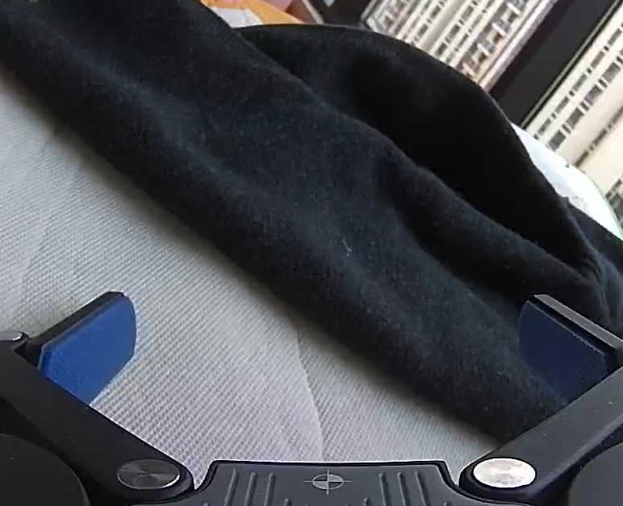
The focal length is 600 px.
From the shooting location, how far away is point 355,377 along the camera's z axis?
20.1 cm

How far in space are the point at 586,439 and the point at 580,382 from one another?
0.142 ft

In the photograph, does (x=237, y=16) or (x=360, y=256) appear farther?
(x=237, y=16)

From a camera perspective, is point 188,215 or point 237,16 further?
point 237,16

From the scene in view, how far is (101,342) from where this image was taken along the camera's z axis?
0.405 feet

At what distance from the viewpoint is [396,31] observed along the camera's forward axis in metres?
1.542

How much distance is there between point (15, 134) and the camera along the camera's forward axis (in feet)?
0.612

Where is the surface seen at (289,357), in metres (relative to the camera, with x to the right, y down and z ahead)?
(-0.007, 0.033, 0.192)

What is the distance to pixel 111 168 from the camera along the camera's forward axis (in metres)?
0.205

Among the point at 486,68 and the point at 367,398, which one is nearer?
the point at 367,398

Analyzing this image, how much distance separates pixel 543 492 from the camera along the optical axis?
0.202 feet

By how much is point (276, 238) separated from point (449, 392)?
8.0 cm

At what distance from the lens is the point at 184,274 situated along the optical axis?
7.50 inches

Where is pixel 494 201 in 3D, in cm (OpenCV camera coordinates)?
(8.9, -2.4, 28.6)

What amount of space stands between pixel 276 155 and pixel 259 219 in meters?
0.040

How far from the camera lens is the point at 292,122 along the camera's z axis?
0.241 m

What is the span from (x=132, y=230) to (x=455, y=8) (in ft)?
4.534

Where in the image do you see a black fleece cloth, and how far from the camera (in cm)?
(291,146), 23.8 cm
